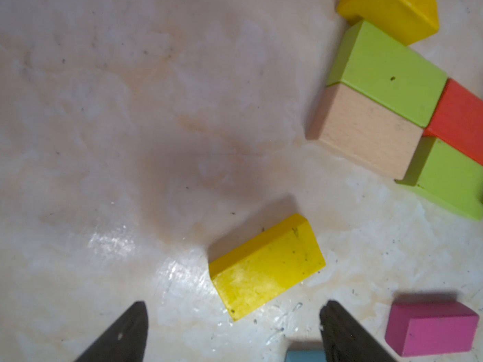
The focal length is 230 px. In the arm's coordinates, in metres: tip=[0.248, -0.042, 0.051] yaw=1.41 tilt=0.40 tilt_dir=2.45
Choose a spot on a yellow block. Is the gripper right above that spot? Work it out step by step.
Yellow block: pixel (265, 266)
Where the gripper would land: (223, 279)
Offset right in the picture ≈ 0.023 m
Offset up in the picture ≈ 0.005 m
Picture right, in the arm's axes = (cos(yaw), sin(yaw)) = (cos(1.41), sin(1.41)) = (0.160, 0.987)
Picture up, in the arm's axes = (-sin(yaw), cos(yaw)) = (-0.987, 0.160)
Move = offset right * picture right + offset up * picture up = 0.023 * (0.160, 0.987) + 0.005 * (-0.987, 0.160) = (-0.001, 0.024) m
Goal = tip + move = (0.248, -0.042) + (-0.001, 0.024) = (0.247, -0.018) m
Length of the move = sqrt((-0.001)^2 + 0.024^2) = 0.024 m
Lined up (within 0.02 m)? 0.024 >= 0.02, so no
